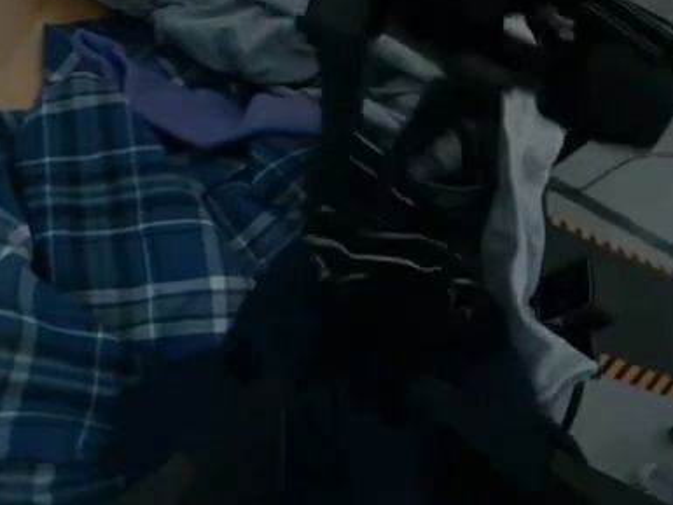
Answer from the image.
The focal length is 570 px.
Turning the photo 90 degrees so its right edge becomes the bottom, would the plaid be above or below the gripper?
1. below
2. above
2.
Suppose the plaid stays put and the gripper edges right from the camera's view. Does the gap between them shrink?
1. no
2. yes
1.
